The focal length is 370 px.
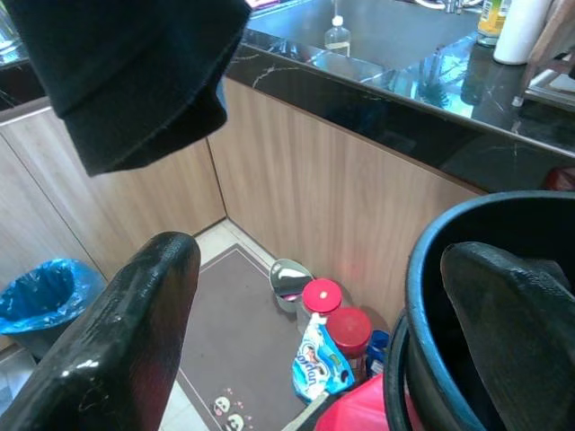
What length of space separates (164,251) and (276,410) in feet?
3.412

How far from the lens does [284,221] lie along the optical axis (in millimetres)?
1118

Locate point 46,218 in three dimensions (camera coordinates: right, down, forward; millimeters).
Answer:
(-727, 5, 1039)

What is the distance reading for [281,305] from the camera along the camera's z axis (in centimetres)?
118.1

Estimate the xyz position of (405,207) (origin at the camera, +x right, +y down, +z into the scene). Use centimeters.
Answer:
(21.4, -1.7, 70.0)

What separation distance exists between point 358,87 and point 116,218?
0.918m

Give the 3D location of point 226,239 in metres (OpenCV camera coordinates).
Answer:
(-0.264, 0.088, 1.407)

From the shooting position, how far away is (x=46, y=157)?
3.175 ft

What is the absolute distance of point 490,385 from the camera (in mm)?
82

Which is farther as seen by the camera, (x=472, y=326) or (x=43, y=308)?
(x=43, y=308)

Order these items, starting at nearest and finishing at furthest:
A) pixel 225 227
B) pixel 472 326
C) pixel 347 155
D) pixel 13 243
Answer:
1. pixel 472 326
2. pixel 347 155
3. pixel 13 243
4. pixel 225 227

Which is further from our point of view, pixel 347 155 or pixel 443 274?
pixel 347 155

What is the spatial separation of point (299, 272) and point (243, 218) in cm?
31.9

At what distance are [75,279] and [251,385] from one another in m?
0.606

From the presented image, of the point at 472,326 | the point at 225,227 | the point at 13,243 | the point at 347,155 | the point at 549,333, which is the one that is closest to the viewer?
the point at 549,333

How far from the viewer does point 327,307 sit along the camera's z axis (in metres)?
0.954

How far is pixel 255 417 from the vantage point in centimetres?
96.9

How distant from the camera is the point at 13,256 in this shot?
103.1cm

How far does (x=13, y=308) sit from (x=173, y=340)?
1.250 m

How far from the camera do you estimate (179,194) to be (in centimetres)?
127.3

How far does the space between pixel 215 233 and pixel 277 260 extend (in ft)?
0.971

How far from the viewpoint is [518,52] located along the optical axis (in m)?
0.576
